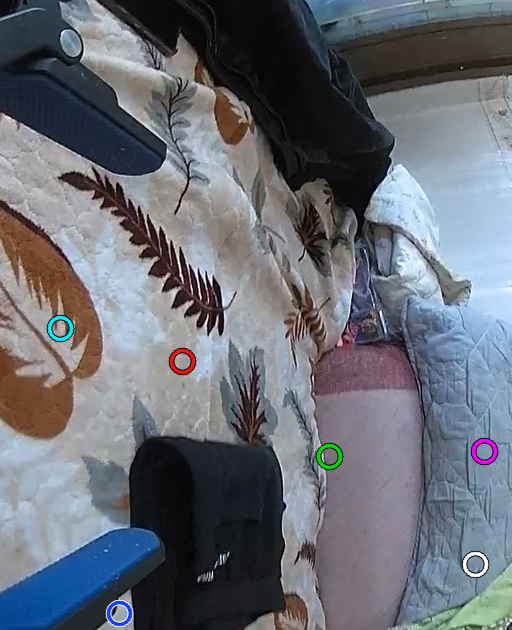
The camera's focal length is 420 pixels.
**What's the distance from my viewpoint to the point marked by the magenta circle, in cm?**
approximately 60.6 centimetres

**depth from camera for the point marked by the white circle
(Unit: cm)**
approximately 53.5 centimetres

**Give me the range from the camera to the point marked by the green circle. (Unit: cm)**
approximately 67.7 centimetres

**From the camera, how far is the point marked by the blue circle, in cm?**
approximately 23.8 centimetres

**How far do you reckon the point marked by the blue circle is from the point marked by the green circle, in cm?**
approximately 49.5 centimetres

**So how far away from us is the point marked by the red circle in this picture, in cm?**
approximately 36.7 centimetres

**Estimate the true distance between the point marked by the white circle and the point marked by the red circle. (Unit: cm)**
approximately 58.8 centimetres

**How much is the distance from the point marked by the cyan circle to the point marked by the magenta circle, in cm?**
approximately 66.0 centimetres

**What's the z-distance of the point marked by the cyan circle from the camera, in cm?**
approximately 25.0 centimetres

